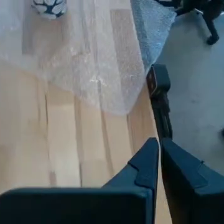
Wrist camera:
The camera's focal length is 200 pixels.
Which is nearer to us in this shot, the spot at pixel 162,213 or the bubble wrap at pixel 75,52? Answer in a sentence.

Pretty sure it's the spot at pixel 162,213.

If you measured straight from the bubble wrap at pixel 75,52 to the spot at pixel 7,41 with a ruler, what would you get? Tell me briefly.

~127 mm

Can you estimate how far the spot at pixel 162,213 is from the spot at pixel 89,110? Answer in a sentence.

I get 212 mm.

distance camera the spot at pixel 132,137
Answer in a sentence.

Its depth is about 356 mm.

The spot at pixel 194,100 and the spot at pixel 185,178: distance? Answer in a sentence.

It comes to 1284 mm.

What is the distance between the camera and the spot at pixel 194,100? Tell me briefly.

Somewhere near 1235 mm.

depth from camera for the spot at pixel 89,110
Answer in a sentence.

I'd estimate 370 mm.

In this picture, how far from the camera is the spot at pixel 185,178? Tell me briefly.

Roughly 61 mm from the viewpoint.

